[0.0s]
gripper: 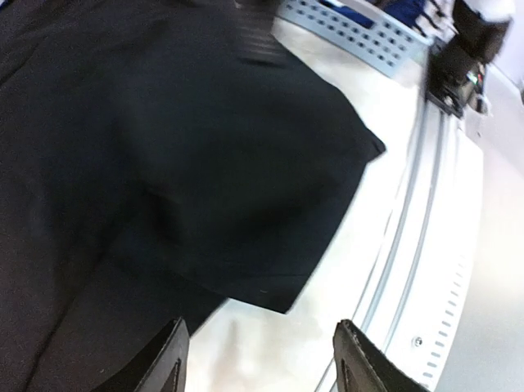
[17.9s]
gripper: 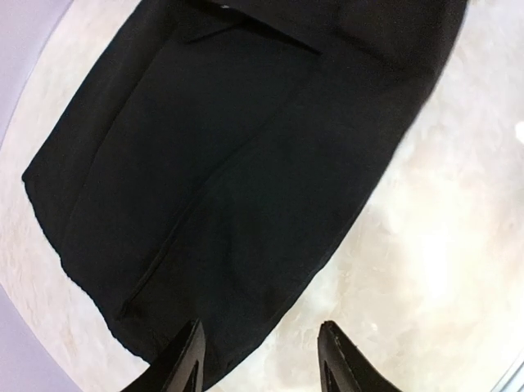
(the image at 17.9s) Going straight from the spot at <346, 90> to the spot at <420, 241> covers 0.129m.
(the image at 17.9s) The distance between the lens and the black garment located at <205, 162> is 0.219m.
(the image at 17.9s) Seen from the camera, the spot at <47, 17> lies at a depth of 0.290m.
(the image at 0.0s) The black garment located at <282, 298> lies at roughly 0.205m from the camera.
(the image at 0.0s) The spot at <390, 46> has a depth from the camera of 0.276m.
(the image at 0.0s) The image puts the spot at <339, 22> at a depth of 0.287m.
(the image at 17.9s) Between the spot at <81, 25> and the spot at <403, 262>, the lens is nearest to the spot at <403, 262>.
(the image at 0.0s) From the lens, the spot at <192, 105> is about 0.250m away.
